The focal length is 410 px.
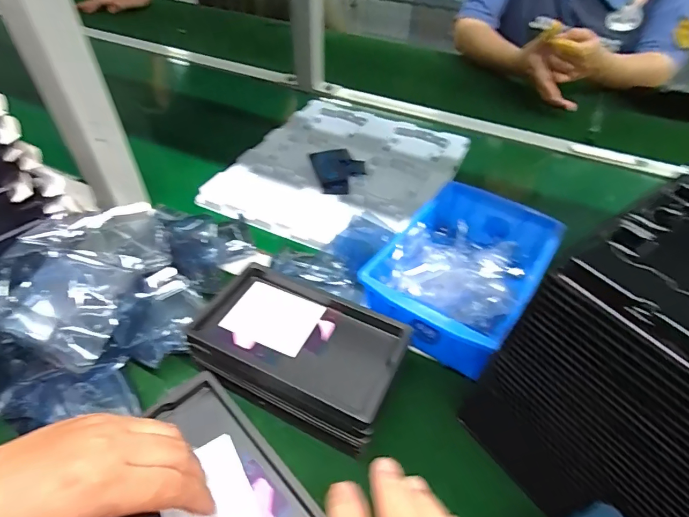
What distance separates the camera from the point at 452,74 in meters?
0.917

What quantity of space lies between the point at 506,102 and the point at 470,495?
0.741 m

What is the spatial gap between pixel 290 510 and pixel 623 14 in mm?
1093

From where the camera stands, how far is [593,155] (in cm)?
65.7

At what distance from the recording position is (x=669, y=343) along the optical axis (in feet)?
0.599

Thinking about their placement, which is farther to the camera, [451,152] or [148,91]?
[148,91]

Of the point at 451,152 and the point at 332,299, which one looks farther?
the point at 451,152

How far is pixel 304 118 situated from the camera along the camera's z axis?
0.684m

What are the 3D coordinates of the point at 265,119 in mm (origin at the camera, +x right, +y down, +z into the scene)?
(-161, -284, 825)

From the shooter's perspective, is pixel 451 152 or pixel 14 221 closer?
pixel 14 221

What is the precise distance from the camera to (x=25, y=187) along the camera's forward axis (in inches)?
15.27

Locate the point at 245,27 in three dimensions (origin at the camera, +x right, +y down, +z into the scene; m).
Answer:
(-0.247, -0.575, 1.001)

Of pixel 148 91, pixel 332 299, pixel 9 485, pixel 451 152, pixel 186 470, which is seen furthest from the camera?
pixel 148 91

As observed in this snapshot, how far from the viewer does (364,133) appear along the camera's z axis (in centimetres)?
66.8

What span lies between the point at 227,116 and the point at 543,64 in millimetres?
606

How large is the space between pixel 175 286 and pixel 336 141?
0.344 meters

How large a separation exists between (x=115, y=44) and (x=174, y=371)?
91.9 cm

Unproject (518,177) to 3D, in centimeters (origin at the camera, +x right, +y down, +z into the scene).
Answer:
(34.7, -16.1, 81.1)

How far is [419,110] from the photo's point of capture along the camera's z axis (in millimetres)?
724

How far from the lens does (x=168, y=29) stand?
42.80 inches

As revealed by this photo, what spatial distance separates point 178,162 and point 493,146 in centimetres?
58.0

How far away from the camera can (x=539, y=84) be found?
28.53 inches

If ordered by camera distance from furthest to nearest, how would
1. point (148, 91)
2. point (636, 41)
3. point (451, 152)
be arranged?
point (636, 41) > point (148, 91) > point (451, 152)
